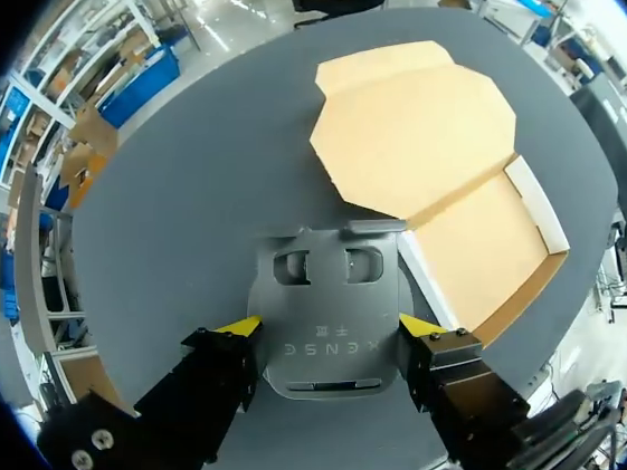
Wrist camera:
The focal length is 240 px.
**Question:** Could you estimate how far the metal phone stand located at 323,294 is from the camera? (in inches) Answer in a sentence.
**Answer:** Seen from the camera, the metal phone stand located at 323,294 lies at a depth of 3.8 inches.

**Question:** Could you check which is nearer to the camera, the point at 253,114 or the point at 490,146? Answer in a sentence.
**Answer:** The nearer to the camera, of the point at 253,114 and the point at 490,146, is the point at 490,146.

**Question:** What's the z-distance of the point at 249,102 from the camera? (in inches) Answer in a sentence.
**Answer:** Measured from the camera, the point at 249,102 is 11.5 inches away.

**Question:** Looking at this photo, what's the depth of the point at 490,245? (in inches) Answer in a sentence.
**Answer:** The distance from the camera to the point at 490,245 is 8.5 inches.

**Question:** Please verify whether the lens is less than 20 inches from the point at 507,352. Answer yes or no.
**Answer:** Yes.

